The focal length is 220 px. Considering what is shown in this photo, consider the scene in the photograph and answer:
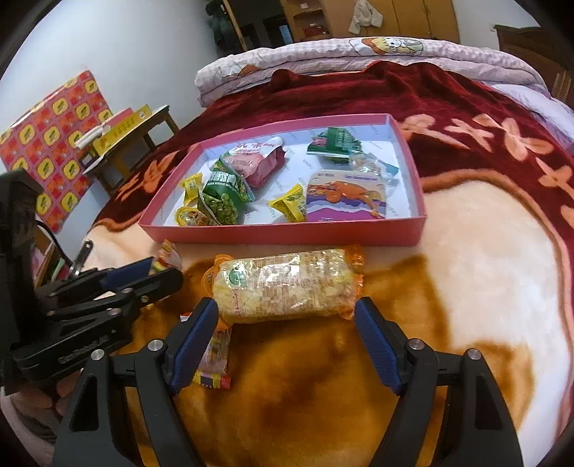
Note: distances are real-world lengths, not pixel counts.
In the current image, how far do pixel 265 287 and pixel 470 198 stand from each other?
0.649ft

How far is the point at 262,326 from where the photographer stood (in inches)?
5.61

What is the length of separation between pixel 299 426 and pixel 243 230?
140 mm

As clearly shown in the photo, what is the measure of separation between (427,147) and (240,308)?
261mm

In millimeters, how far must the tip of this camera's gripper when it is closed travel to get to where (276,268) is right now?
22

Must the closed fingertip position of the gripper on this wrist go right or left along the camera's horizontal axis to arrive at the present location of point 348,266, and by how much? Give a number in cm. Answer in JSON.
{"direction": "right", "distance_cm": 3.7}

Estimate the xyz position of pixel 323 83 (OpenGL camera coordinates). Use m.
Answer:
(0.105, 0.474, -0.538)

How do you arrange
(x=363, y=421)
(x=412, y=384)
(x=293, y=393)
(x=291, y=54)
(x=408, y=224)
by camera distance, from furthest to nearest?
(x=291, y=54)
(x=408, y=224)
(x=293, y=393)
(x=363, y=421)
(x=412, y=384)

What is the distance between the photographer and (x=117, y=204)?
0.380m

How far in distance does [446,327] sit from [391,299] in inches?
1.68

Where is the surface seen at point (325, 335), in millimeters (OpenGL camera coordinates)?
(23, -58, -127)

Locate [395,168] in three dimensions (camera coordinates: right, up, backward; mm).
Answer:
(100, 68, -181)

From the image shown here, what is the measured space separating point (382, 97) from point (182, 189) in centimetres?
42.5

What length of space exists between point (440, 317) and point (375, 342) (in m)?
0.064

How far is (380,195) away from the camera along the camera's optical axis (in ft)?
0.487

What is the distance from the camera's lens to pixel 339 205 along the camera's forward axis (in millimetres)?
152

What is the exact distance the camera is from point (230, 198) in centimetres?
18.6

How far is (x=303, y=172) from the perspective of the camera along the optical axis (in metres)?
0.228

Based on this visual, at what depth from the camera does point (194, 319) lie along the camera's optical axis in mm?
89

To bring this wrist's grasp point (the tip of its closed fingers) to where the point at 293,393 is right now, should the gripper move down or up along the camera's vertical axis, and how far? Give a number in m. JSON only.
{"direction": "down", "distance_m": 0.052}

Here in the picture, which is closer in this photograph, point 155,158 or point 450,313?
point 450,313

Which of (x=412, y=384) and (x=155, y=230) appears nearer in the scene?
(x=412, y=384)

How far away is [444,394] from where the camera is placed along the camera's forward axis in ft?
0.254

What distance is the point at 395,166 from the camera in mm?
182

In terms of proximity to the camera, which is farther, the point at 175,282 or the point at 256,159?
the point at 256,159

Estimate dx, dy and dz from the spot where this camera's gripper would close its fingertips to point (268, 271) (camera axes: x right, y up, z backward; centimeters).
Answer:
(-1.3, 1.8, -0.4)

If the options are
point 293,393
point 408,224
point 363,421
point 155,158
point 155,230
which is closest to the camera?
point 363,421
